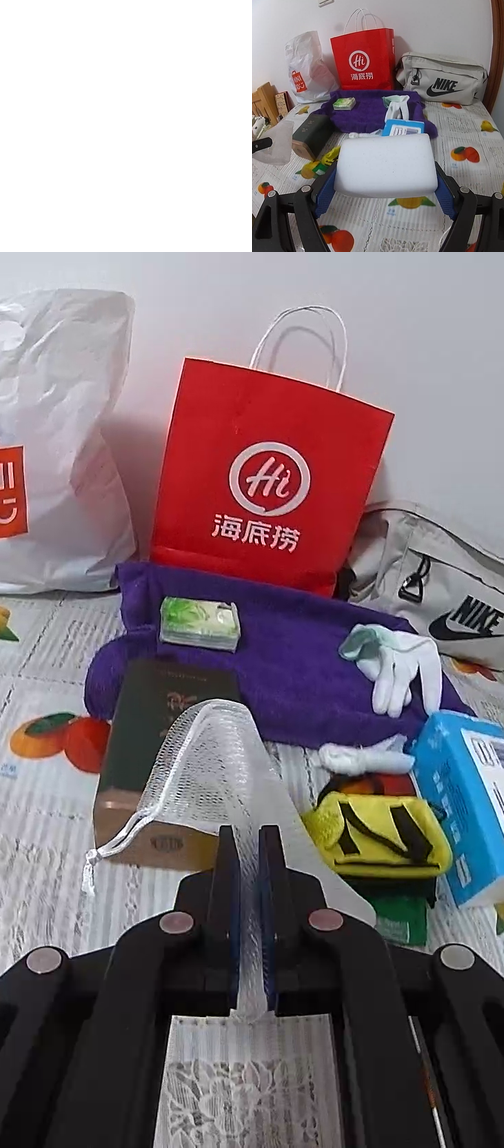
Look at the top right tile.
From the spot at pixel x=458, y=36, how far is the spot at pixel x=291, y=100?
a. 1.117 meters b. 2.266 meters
a
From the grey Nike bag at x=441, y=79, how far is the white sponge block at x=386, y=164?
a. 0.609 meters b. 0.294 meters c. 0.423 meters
c
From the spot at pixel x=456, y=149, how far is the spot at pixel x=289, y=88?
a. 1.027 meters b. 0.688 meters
a
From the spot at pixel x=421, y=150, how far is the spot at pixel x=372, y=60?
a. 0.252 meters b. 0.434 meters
b
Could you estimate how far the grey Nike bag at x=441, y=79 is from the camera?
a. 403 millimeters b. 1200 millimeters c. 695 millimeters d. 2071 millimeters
a
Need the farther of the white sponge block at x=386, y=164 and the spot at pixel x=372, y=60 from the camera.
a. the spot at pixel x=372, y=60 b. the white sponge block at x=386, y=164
a
